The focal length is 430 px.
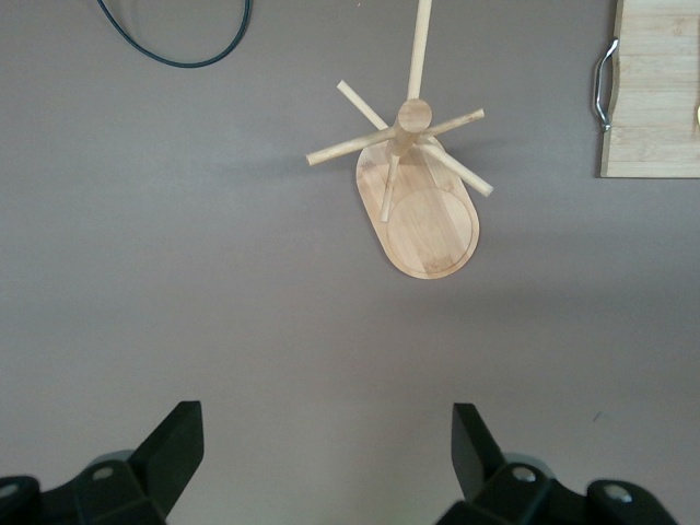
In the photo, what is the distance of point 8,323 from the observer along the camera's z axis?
0.637 m

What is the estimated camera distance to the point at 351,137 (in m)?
0.586

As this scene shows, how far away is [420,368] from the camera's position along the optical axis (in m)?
0.636

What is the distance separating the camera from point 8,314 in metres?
0.635

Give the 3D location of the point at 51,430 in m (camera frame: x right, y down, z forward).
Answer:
(-0.477, 0.258, 0.665)

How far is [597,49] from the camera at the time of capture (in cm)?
55.9

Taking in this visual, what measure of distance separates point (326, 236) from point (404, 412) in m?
0.293

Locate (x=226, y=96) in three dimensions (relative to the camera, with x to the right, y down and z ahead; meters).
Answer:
(-0.174, -0.235, 0.581)

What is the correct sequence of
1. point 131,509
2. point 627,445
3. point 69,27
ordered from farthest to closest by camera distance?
point 627,445 > point 69,27 > point 131,509

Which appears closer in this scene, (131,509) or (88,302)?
(131,509)

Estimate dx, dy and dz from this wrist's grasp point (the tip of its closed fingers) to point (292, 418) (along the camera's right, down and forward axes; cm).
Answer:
(-8.4, 17.1, 48.9)

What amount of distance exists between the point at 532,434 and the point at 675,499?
0.250m

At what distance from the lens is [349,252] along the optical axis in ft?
2.005

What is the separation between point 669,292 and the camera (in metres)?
0.608

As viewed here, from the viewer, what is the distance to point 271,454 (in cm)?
66.4

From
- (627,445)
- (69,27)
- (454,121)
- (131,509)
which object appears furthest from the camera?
(627,445)

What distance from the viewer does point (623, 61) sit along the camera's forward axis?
54.6 centimetres

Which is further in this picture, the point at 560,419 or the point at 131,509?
the point at 560,419

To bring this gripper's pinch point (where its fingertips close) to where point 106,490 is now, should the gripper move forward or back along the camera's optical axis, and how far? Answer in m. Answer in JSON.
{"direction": "back", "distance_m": 0.067}

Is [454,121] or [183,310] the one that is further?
[183,310]

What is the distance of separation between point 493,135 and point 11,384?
2.669ft

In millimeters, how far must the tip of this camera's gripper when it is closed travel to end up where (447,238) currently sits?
465

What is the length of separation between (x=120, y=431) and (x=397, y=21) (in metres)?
0.732

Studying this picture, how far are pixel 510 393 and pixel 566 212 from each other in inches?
10.95

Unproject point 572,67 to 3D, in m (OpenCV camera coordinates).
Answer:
(0.294, -0.268, 0.564)

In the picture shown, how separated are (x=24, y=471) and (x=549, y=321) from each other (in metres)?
0.854

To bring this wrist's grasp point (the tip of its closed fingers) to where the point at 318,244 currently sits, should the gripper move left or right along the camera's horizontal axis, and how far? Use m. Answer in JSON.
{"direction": "left", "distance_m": 0.039}
